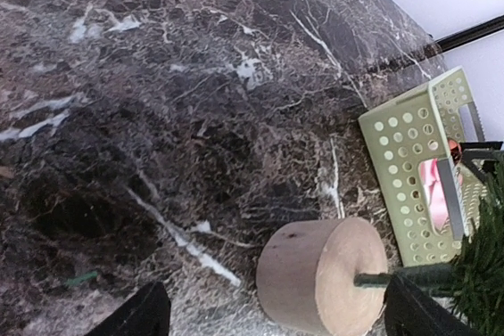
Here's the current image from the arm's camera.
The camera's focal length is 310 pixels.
Input: Would the pale green perforated basket near <406, 131> appear on the left or right if this photo were shown mirrored?
Output: left
Input: Turned upside down by a half turn, would the image show the pale green perforated basket near <406, 131> in its left half?
Output: yes
